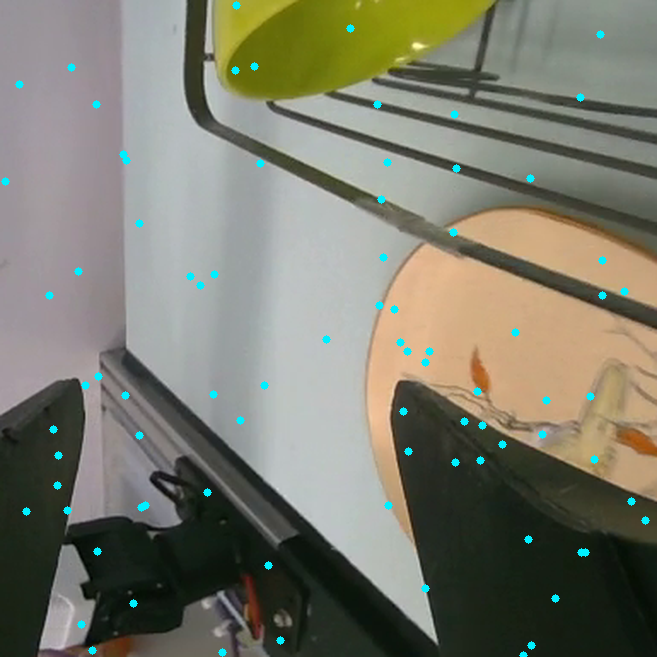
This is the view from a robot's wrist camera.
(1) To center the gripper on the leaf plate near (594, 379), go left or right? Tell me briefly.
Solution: I'd say right.
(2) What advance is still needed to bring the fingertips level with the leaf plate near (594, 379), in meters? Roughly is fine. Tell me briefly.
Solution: Still 0.07 metres.
